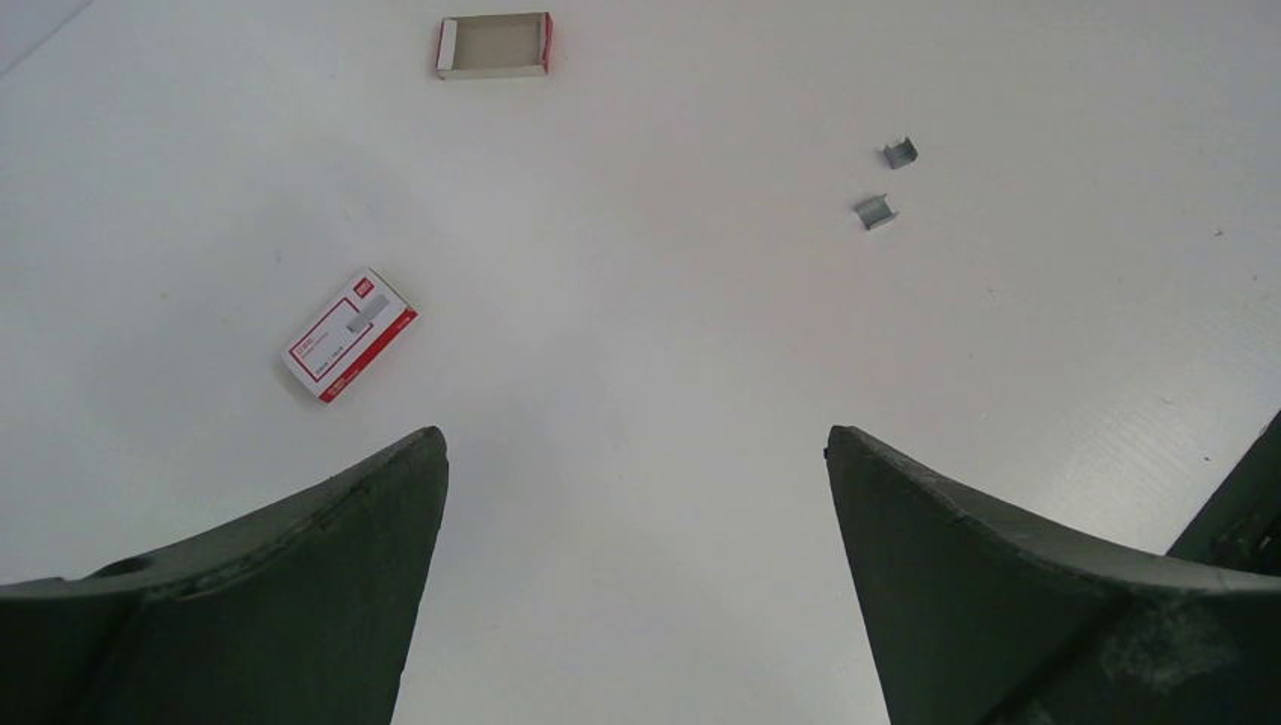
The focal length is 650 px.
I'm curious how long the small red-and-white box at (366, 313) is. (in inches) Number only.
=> 2.7
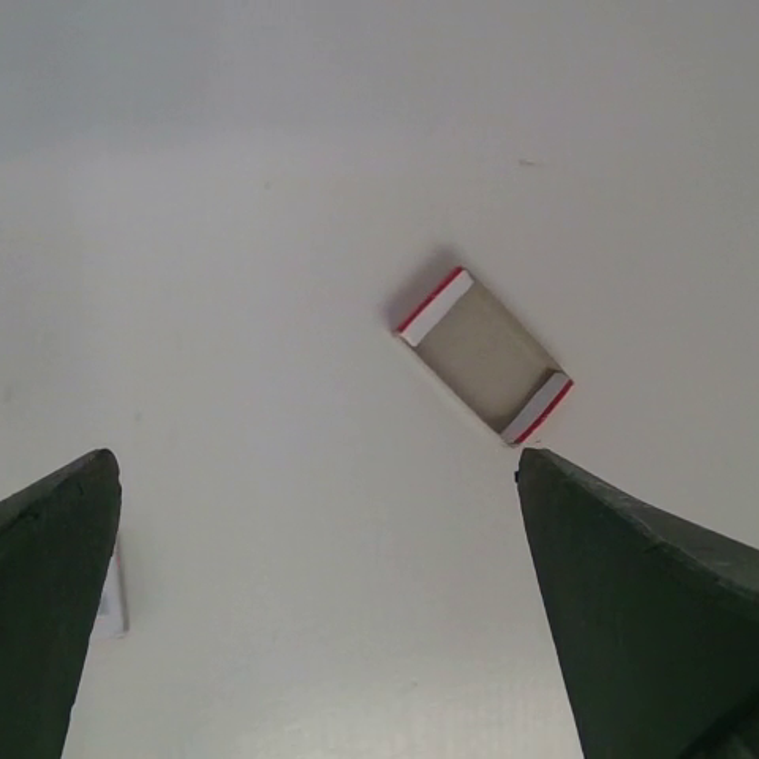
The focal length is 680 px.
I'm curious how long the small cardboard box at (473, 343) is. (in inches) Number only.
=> 2.7
